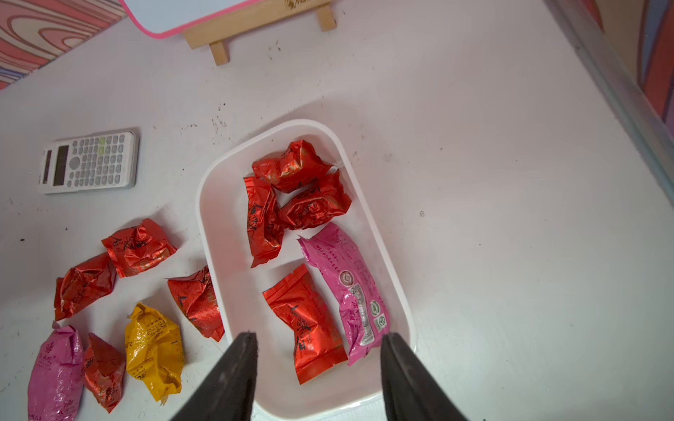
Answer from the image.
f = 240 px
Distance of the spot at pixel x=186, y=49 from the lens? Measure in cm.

36.3 cm.

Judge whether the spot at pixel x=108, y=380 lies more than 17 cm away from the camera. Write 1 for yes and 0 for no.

1

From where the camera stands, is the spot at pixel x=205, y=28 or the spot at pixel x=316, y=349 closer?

The spot at pixel x=316, y=349.

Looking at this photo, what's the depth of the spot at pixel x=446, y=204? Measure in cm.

27.7 cm.

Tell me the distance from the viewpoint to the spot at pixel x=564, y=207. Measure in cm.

26.3 cm.

